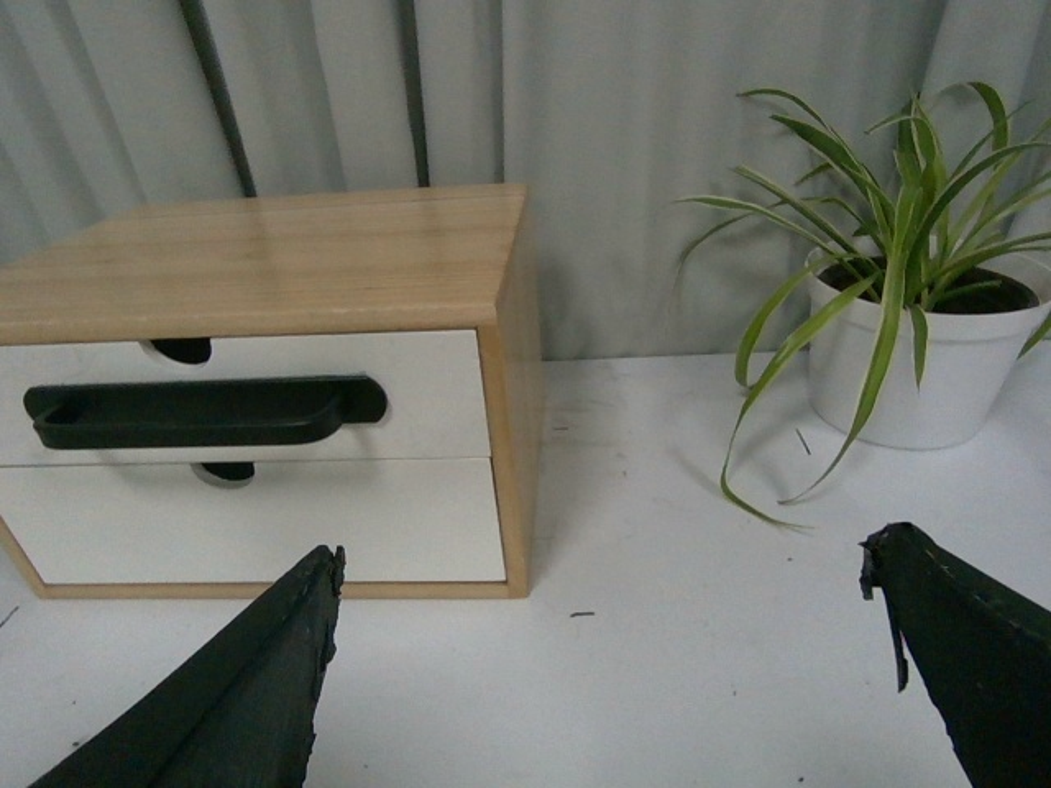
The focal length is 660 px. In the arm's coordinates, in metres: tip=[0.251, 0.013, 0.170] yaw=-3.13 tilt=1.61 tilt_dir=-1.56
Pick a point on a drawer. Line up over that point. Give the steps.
Drawer: at (427, 370)
Spot straight below the gripper: below the picture
Offset right in the picture ≈ -0.063 m
Offset up in the picture ≈ 0.223 m
Picture right, in the arm's axes = (cos(yaw), sin(yaw)) = (cos(-3.13), sin(-3.13)) = (-1.000, -0.012)
Picture up, in the arm's axes = (-sin(yaw), cos(yaw)) = (0.012, -1.000)
Move = offset right * picture right + offset up * picture up = -0.063 * (-1.000, -0.012) + 0.223 * (0.012, -1.000) = (0.066, -0.222) m
New position = tip + move = (0.251, 0.013) + (0.066, -0.222) = (0.317, -0.209) m
Length of the move = sqrt(0.066^2 + (-0.222)^2) = 0.232 m
Lined up to begin with (within 0.02 m)? 0.232 >= 0.02, so no
